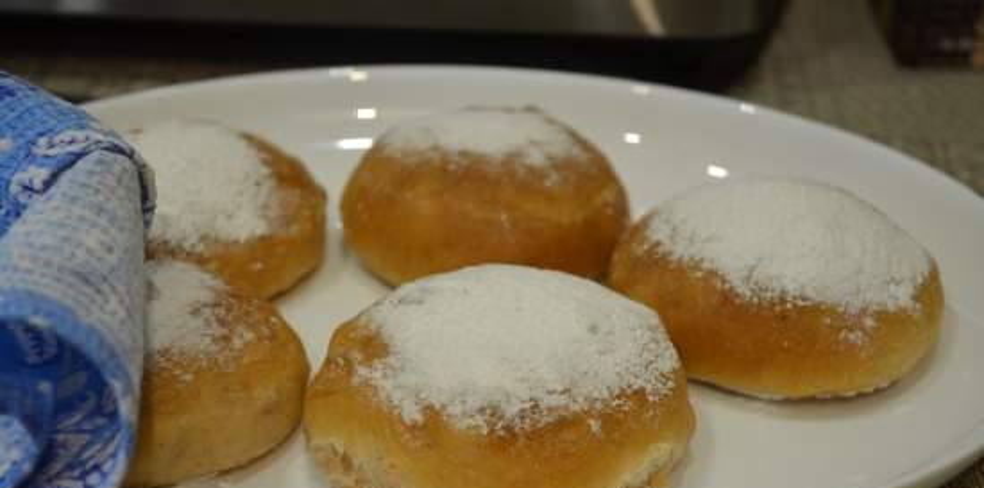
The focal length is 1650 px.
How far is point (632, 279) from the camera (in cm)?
45.6
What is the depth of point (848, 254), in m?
0.437
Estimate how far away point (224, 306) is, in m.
0.421
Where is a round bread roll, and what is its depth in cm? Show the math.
Location: (784, 286)
Edges: (616, 251), (938, 322)
Size in the image = sqrt((938 - 616)^2 + (322 - 251)^2) = 330 px
Physical size ≈ 8.7 cm
Distance from the camera = focal length * physical size / size in the image = 1650 * 8.7 / 330 = 43.5 cm
